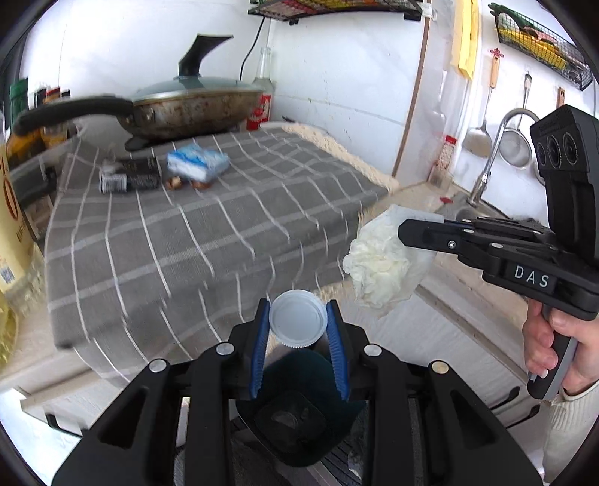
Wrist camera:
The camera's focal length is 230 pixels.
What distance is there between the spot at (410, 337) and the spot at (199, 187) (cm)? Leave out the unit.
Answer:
39.1
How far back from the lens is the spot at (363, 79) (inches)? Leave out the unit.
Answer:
14.0
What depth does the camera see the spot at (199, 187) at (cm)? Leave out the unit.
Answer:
22.6
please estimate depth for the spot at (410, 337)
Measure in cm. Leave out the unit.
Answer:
34.2
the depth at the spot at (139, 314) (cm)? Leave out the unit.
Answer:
11.5
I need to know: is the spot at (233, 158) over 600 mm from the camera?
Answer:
no
